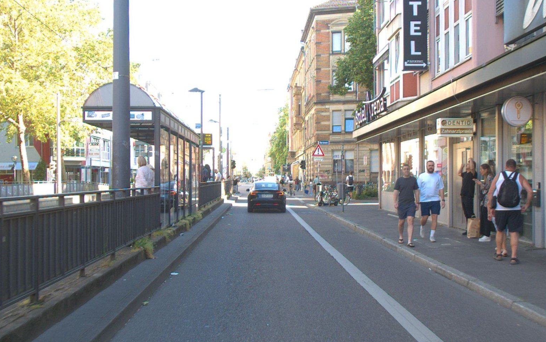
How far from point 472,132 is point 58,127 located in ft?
111

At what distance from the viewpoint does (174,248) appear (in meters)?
11.5

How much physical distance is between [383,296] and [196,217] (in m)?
10.5

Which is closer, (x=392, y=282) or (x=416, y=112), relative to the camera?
(x=392, y=282)

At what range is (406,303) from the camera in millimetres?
7212

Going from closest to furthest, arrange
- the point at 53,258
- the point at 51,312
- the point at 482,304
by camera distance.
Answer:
the point at 51,312, the point at 53,258, the point at 482,304

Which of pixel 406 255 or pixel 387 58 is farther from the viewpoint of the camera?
pixel 387 58

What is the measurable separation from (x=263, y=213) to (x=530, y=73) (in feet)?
58.7

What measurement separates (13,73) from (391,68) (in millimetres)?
29601

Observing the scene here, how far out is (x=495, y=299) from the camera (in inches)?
299

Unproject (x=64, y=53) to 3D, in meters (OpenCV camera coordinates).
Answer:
(-15.34, -8.26, 41.90)

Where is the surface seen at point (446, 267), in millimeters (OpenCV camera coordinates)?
(2959, 1569, 9653)

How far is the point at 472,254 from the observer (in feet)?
36.2

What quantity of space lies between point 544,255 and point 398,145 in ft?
41.6

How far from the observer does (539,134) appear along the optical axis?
1146 centimetres

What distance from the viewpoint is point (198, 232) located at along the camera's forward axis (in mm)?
15095

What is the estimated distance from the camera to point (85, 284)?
6360 millimetres

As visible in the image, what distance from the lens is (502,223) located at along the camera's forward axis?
1045 centimetres

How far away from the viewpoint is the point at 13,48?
4155 cm

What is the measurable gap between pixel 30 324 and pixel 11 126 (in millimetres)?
55296

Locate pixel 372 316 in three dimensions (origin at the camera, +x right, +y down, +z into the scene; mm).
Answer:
(1156, 1599, 6559)

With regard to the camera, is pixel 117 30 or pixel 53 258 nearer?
pixel 53 258

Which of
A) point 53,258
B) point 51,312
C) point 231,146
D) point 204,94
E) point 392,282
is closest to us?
point 51,312
